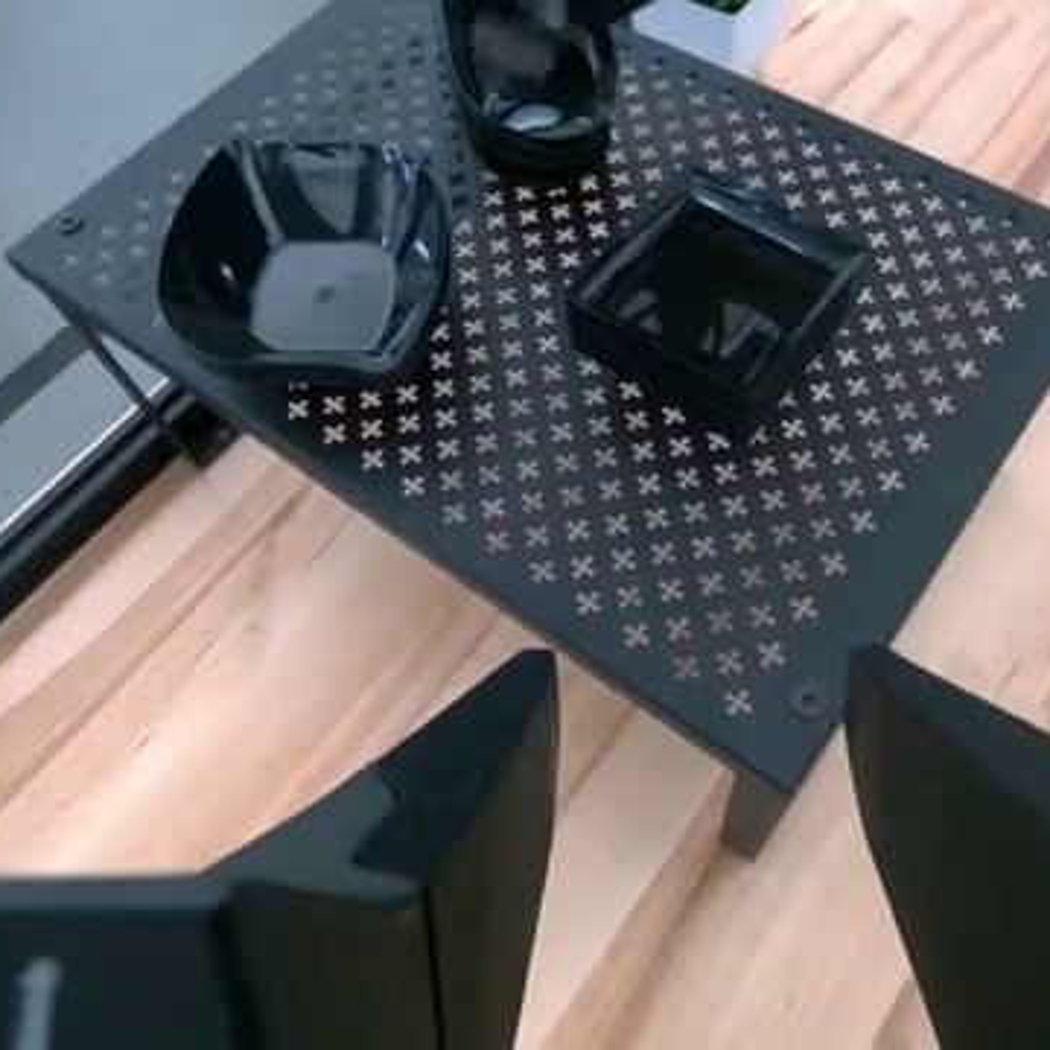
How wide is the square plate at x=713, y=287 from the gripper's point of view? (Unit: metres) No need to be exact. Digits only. 0.06
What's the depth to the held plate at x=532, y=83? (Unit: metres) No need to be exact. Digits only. 0.32
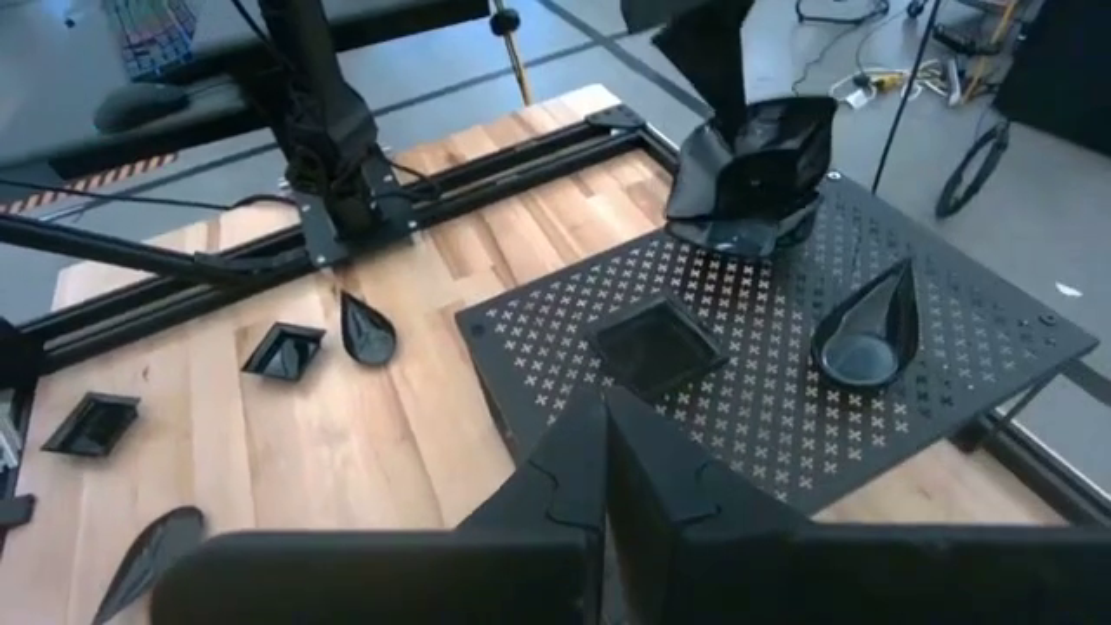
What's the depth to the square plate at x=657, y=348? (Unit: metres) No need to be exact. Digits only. 0.33
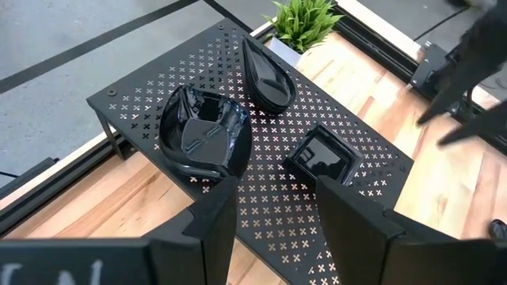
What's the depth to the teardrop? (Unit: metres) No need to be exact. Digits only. 0.29
